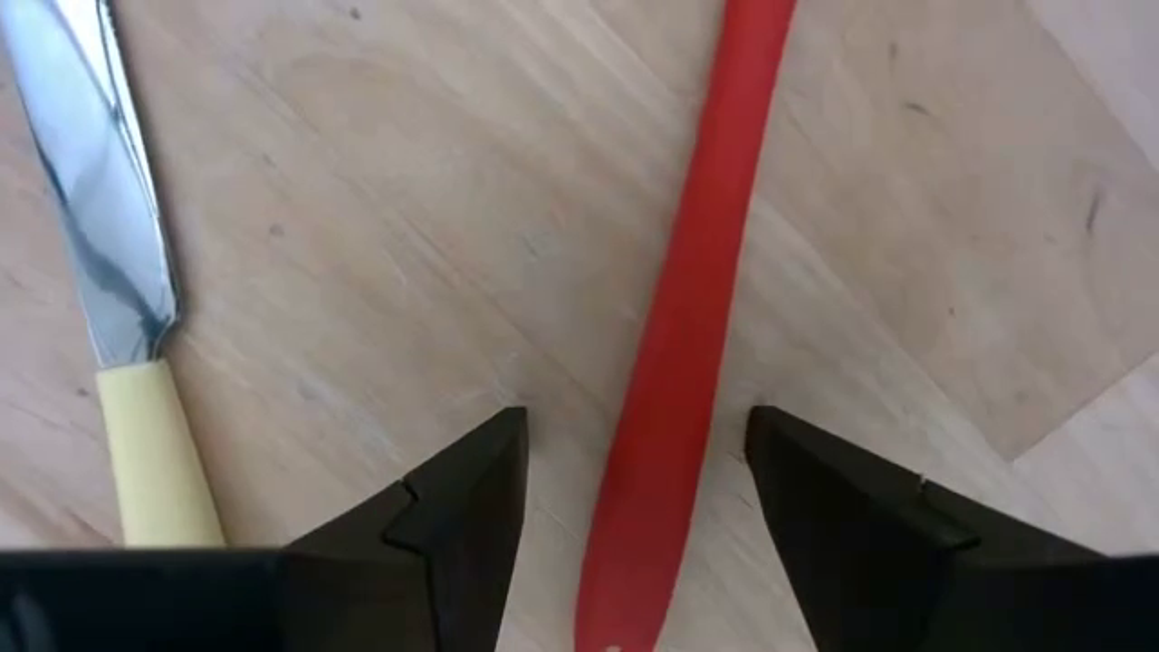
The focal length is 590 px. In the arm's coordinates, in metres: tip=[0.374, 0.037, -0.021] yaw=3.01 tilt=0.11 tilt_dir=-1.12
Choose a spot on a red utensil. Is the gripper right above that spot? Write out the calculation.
Red utensil: pixel (641, 522)
Going straight down, the gripper lands at: (638, 430)
Offset right in the image ≈ 0.001 m
Offset up in the image ≈ -0.012 m
Image right, in the arm's axes = (cos(yaw), sin(yaw)) = (cos(3.01), sin(3.01)) = (-0.991, 0.131)
Image up, in the arm's axes = (-sin(yaw), cos(yaw)) = (-0.131, -0.991)
Move = offset right * image right + offset up * image up = 0.001 * (-0.991, 0.131) + (-0.012) * (-0.131, -0.991) = (0.001, 0.012) m
New position = tip + move = (0.374, 0.037) + (0.001, 0.012) = (0.375, 0.049) m
Distance to move = sqrt(0.001^2 + 0.012^2) = 0.012 m
Lined up (within 0.02 m)? 0.012 < 0.02, so yes
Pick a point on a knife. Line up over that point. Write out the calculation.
Knife: pixel (58, 29)
Going straight down, the gripper lands at: (638, 430)
Offset right in the image ≈ -0.085 m
Offset up in the image ≈ 0.065 m
Image right, in the arm's axes = (cos(yaw), sin(yaw)) = (cos(3.01), sin(3.01)) = (-0.991, 0.131)
Image up, in the arm's axes = (-sin(yaw), cos(yaw)) = (-0.131, -0.991)
Move = offset right * image right + offset up * image up = -0.085 * (-0.991, 0.131) + 0.065 * (-0.131, -0.991) = (0.076, -0.076) m
New position = tip + move = (0.374, 0.037) + (0.076, -0.076) = (0.450, -0.039) m
Distance to move = sqrt(0.076^2 + (-0.076)^2) = 0.107 m
Lined up before moving (within 0.02 m)? 0.107 >= 0.02, so no
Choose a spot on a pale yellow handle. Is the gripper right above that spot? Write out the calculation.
Pale yellow handle: pixel (163, 488)
Going straight down, the gripper lands at: (638, 430)
Offset right in the image ≈ -0.080 m
Offset up in the image ≈ -0.006 m
Image right, in the arm's axes = (cos(yaw), sin(yaw)) = (cos(3.01), sin(3.01)) = (-0.991, 0.131)
Image up, in the arm's axes = (-sin(yaw), cos(yaw)) = (-0.131, -0.991)
Move = offset right * image right + offset up * image up = -0.080 * (-0.991, 0.131) + (-0.006) * (-0.131, -0.991) = (0.080, -0.005) m
New position = tip + move = (0.374, 0.037) + (0.080, -0.005) = (0.454, 0.032) m
Distance to move = sqrt(0.080^2 + (-0.005)^2) = 0.080 m
Lined up (within 0.02 m)? 0.080 >= 0.02, so no
